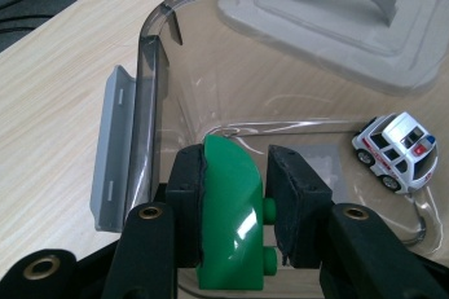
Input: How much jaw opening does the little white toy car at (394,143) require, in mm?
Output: 62mm
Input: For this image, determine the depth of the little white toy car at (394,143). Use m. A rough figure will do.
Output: Close to 0.21m.
